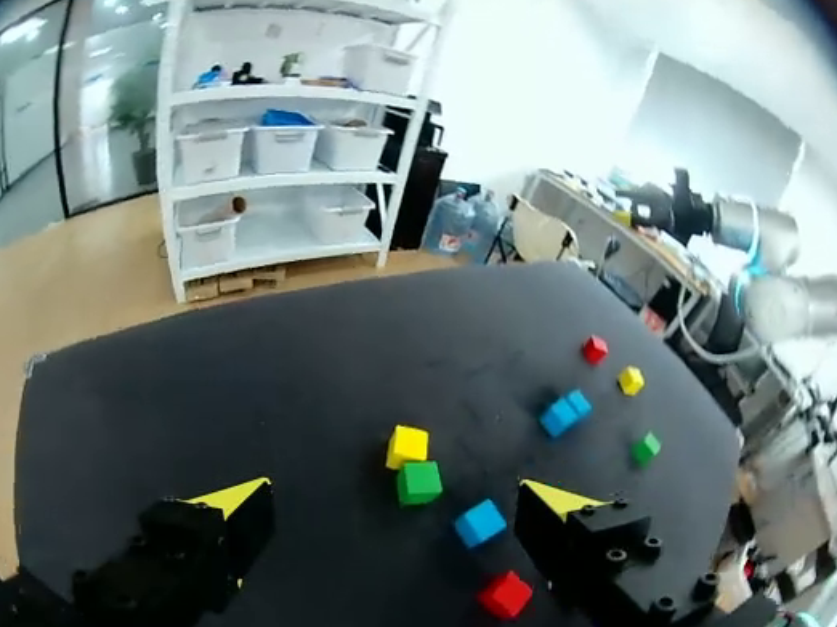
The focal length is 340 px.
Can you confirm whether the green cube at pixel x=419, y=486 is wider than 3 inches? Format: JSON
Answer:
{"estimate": false}
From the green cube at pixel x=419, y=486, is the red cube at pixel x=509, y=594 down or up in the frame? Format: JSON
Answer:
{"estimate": "down"}
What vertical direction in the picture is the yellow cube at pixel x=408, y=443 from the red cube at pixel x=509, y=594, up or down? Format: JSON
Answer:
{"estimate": "up"}
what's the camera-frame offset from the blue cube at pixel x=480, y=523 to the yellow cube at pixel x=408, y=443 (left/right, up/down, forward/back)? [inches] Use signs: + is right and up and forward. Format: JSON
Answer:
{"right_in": -2.4, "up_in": 2.5, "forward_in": 1.6}
